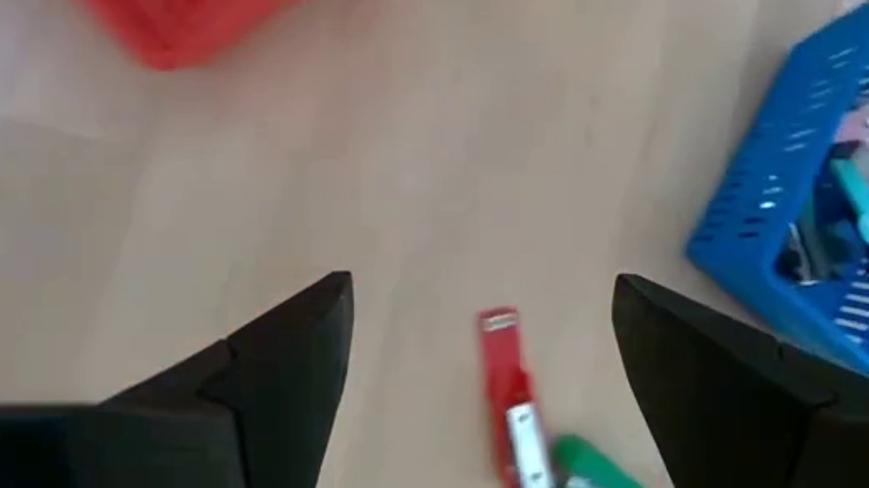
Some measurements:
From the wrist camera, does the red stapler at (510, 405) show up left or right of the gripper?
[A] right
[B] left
[A] right
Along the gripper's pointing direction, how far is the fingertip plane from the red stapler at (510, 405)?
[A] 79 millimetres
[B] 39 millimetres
[A] 79 millimetres
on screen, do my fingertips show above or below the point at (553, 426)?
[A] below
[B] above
[B] above
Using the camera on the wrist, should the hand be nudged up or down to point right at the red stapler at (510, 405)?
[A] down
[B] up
[A] down
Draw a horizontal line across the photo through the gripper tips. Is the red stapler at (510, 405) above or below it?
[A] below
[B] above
[A] below
